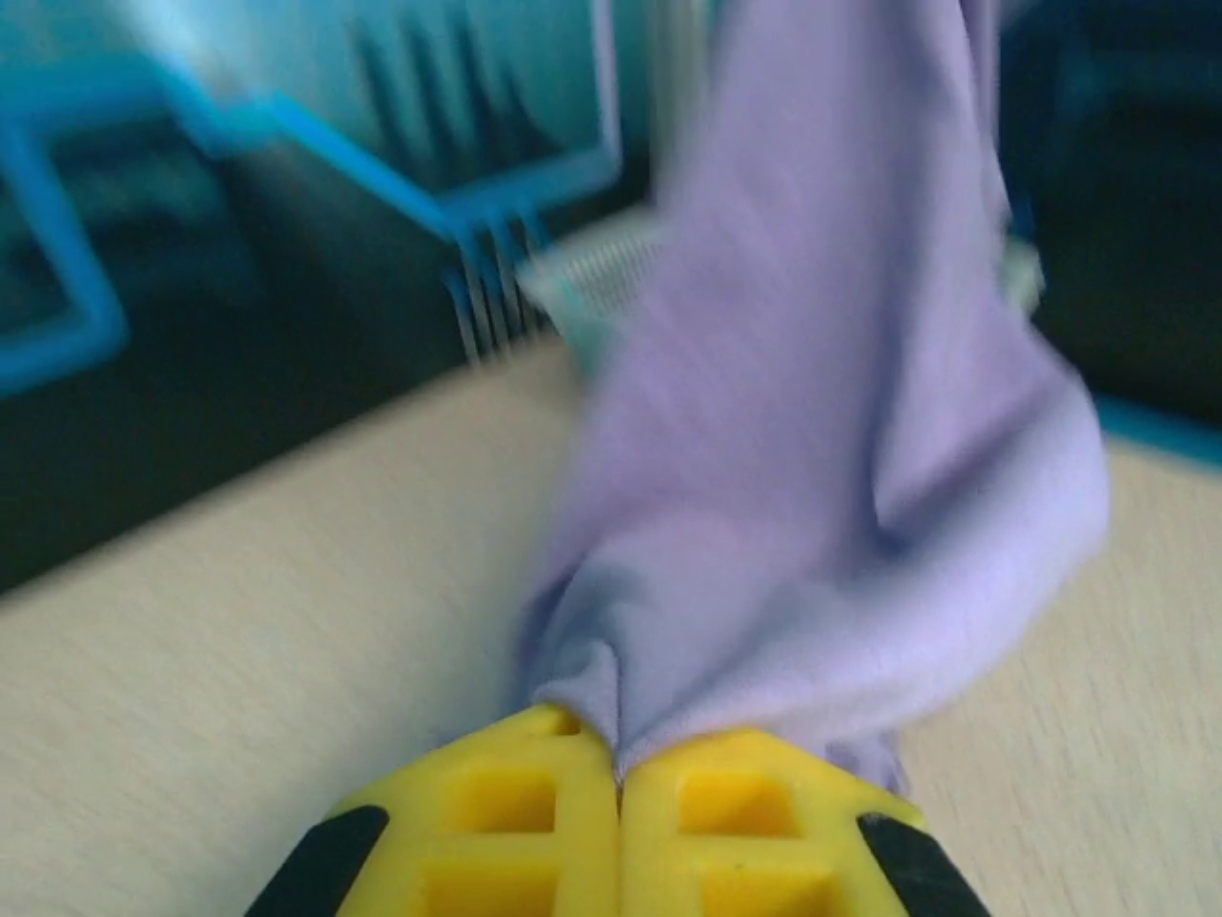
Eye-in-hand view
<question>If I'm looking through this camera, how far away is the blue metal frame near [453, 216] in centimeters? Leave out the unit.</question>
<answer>63.9</answer>
